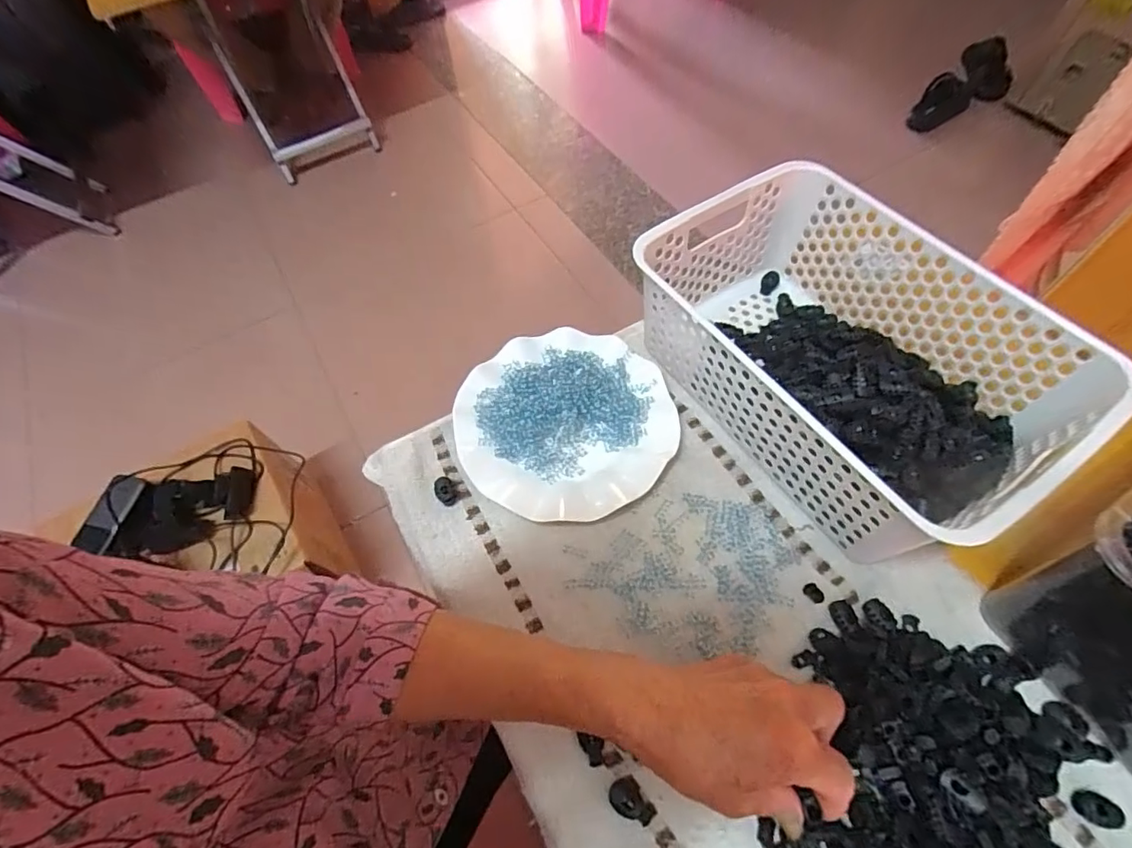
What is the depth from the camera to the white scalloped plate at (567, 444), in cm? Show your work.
Edges: (451, 424), (681, 424)
Physical span parallel to the image plane ≈ 19.9 cm
Apparent span = 681 - 451 = 230 px
Focal length ≈ 520 px
Depth = focal length · physical span / apparent span = 520 · 19.9 / 230 = 45.0 cm
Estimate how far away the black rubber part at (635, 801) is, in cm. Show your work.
Edges: (615, 780), (647, 826)
Physical span parallel to the image plane ≈ 3.5 cm
Apparent span = √((647 - 615)² + (826 - 780)²) = 56 px
Depth = focal length · physical span / apparent span = 520 · 3.5 / 56 = 32.5 cm
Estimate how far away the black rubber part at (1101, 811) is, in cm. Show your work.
Edges: (1070, 795), (1124, 824)
Physical span parallel to the image plane ≈ 3.7 cm
Apparent span = √((1124 - 1070)² + (824 - 795)²) = 61 px
Depth = focal length · physical span / apparent span = 520 · 3.7 / 61 = 31.5 cm
